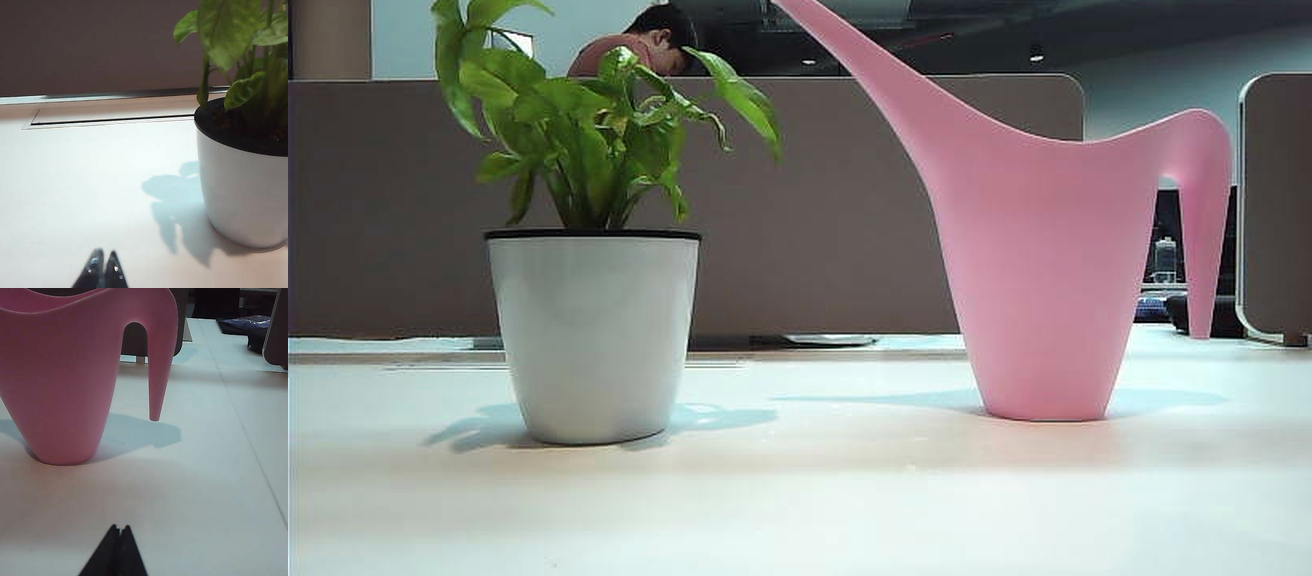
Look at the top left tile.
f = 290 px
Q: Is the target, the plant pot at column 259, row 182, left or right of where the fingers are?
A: Right
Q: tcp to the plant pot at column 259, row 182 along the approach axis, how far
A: 13.7 cm
